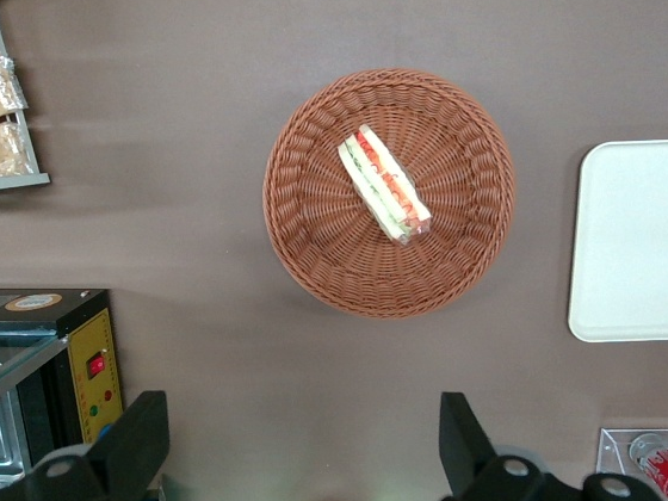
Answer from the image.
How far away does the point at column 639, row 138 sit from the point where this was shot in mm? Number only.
562
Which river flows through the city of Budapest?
The Danube flows through Budapest.
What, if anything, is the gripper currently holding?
The gripper is not holding anything.
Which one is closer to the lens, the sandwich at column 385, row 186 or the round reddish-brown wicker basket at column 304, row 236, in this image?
sandwich
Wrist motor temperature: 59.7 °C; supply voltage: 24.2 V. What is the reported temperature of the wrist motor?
59.7 °C
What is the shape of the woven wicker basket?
Round, like a shallow bowl.
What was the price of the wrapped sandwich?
The price of the sandwich cannot be determined from the photo.
